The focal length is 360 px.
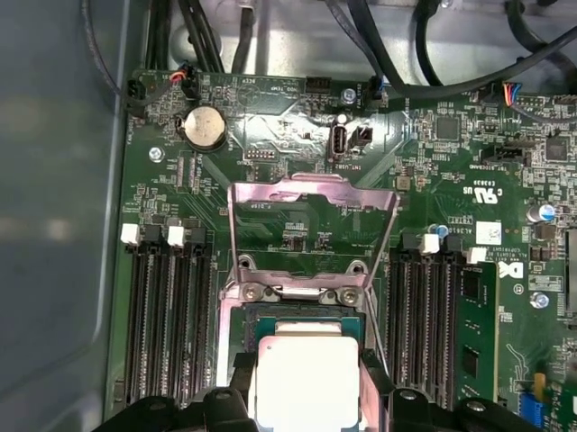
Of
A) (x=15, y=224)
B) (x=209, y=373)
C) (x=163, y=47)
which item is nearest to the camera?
(x=15, y=224)

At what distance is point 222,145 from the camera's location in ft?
0.587

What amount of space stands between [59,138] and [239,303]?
101 millimetres

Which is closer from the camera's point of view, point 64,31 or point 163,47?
point 64,31

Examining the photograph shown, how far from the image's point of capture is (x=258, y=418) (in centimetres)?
14.7

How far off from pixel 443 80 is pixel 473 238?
0.294ft

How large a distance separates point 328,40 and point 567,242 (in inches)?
6.50

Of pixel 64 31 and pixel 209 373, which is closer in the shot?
pixel 64 31

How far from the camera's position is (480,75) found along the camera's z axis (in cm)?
19.9

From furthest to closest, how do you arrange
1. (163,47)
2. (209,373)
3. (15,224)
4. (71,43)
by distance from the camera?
(163,47)
(209,373)
(71,43)
(15,224)

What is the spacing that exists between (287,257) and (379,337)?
5.9 centimetres

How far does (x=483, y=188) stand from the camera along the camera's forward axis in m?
0.181

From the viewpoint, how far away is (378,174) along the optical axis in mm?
180

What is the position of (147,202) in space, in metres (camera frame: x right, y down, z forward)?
(-0.069, -0.009, 0.176)

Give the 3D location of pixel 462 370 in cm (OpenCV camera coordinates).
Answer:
(8.1, 7.0, 16.4)

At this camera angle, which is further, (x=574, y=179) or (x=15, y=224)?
(x=574, y=179)

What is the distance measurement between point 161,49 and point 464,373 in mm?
225

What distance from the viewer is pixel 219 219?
0.176 metres

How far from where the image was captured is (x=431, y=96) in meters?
0.177

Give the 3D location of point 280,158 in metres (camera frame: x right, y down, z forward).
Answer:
(-0.003, -0.030, 0.179)

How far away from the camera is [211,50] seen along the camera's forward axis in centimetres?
19.3

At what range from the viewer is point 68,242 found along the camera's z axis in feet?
0.454

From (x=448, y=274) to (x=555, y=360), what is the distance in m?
0.071
